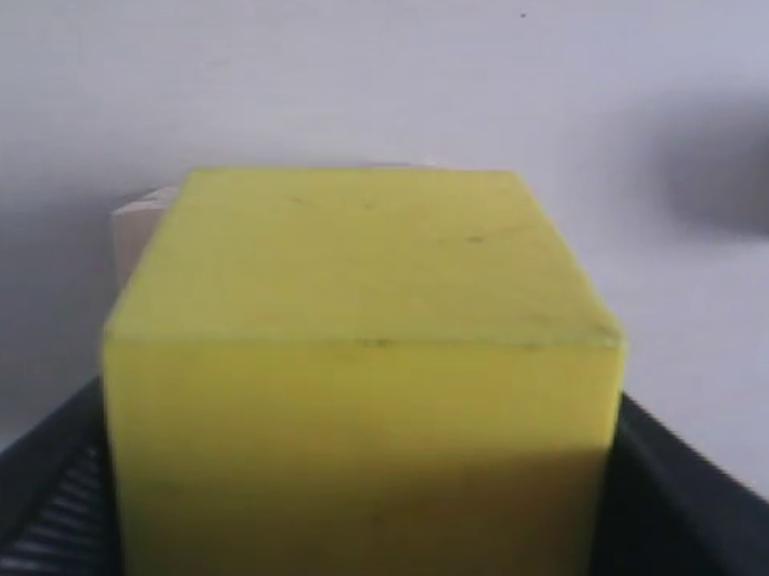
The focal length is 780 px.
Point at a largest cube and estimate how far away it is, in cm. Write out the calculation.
Position in the image: (364, 362)
Edges: (107, 399), (616, 399)
Apparent size = 616 - 107 = 509 px
Real size ~ 5.4 cm
Distance = focal length * real size / apparent size = 780 * 5.4 / 509 = 8.3 cm
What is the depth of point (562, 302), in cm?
8.8
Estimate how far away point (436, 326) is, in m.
0.08
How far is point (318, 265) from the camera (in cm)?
9.5
